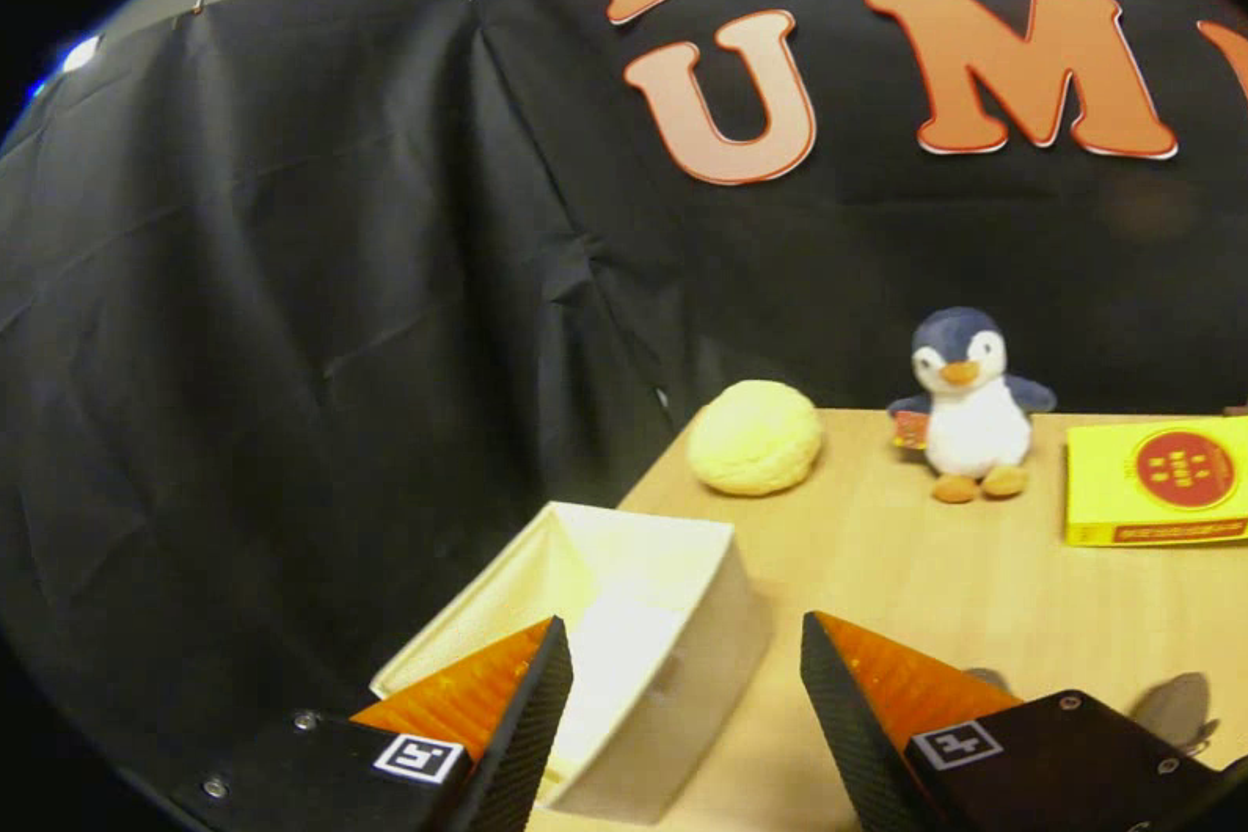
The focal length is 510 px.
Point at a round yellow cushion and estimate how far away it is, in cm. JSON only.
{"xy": [755, 438], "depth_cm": 60.1}
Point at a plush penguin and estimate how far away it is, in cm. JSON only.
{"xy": [970, 407], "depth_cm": 48.9}
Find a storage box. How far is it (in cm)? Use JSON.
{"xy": [660, 710], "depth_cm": 28.1}
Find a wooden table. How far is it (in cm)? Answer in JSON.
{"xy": [911, 583], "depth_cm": 44.3}
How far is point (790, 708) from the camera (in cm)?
37.0
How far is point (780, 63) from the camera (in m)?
0.55
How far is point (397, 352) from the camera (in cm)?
74.4
